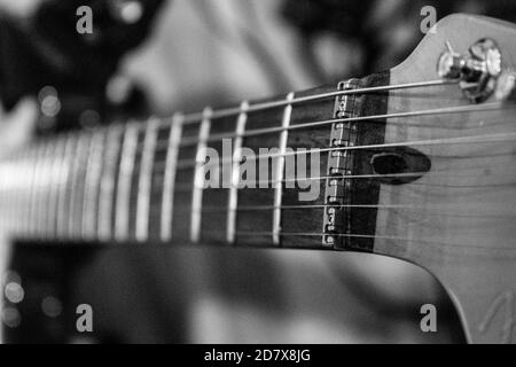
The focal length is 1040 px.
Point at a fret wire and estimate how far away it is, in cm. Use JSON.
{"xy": [281, 170], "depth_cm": 29.7}
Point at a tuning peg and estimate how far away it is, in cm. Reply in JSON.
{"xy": [473, 69], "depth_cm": 25.5}
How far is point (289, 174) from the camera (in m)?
0.29
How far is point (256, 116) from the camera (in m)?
0.31
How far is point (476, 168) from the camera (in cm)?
26.1
